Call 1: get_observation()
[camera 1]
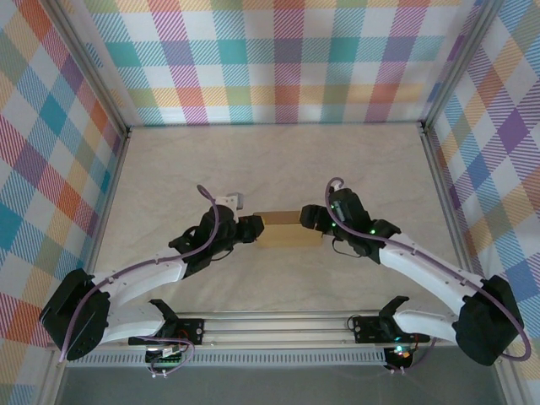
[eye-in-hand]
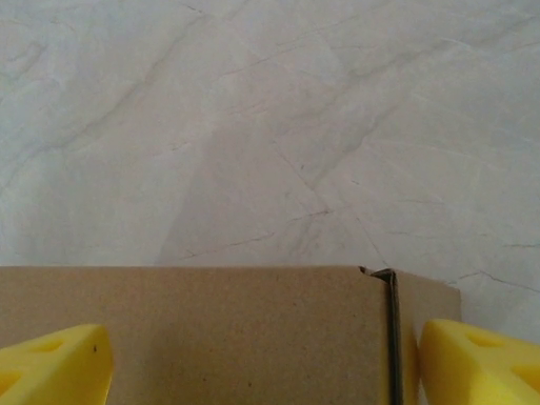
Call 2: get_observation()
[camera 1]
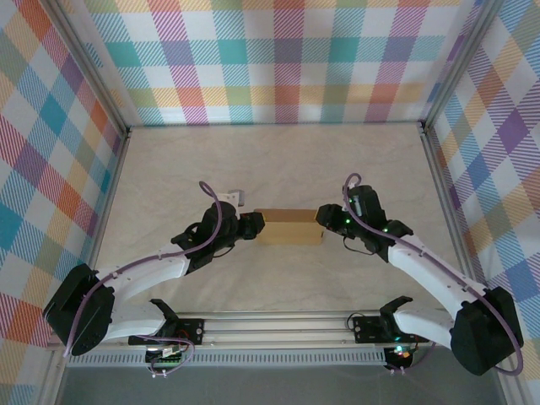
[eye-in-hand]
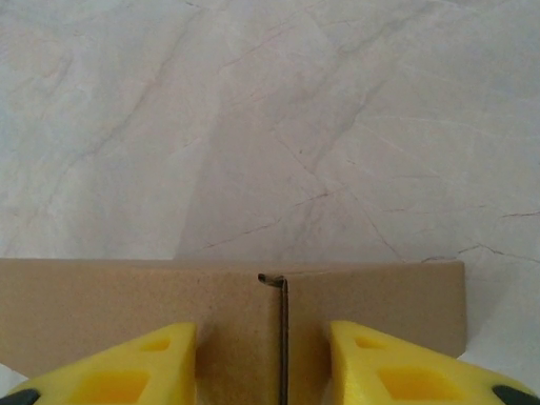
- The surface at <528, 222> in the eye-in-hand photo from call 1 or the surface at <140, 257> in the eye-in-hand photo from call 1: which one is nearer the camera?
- Pretty sure it's the surface at <528, 222> in the eye-in-hand photo from call 1.
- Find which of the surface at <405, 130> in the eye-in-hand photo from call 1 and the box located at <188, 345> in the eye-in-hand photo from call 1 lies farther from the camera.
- The surface at <405, 130> in the eye-in-hand photo from call 1 is the more distant one.
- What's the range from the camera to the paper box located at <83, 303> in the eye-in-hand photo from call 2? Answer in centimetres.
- I'd say 12.8cm.
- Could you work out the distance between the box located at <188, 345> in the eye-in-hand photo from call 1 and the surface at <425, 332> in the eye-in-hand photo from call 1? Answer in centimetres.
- It comes to 5.4cm.
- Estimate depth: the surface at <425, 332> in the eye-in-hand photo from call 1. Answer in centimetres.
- 9.1cm.
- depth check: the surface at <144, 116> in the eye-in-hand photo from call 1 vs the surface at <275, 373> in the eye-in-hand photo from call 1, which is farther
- I think the surface at <144, 116> in the eye-in-hand photo from call 1.
